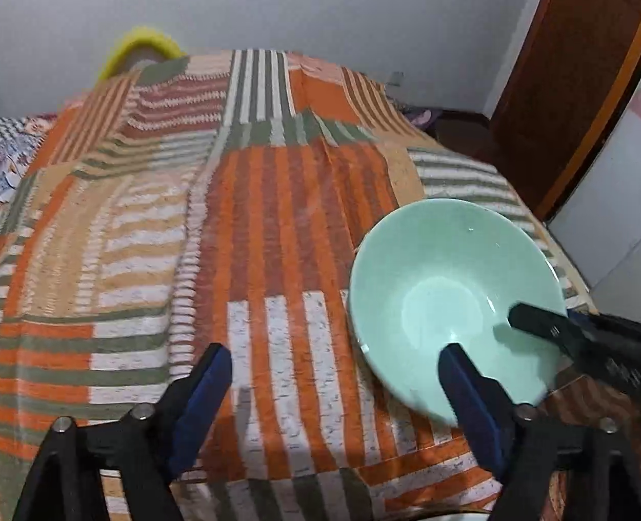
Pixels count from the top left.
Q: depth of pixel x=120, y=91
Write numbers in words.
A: Four hundred forty-two millimetres.
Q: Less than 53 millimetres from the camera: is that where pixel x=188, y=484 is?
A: No.
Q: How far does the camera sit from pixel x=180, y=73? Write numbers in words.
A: Four hundred sixty-four millimetres.
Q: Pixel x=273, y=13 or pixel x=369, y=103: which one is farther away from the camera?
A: Pixel x=273, y=13.
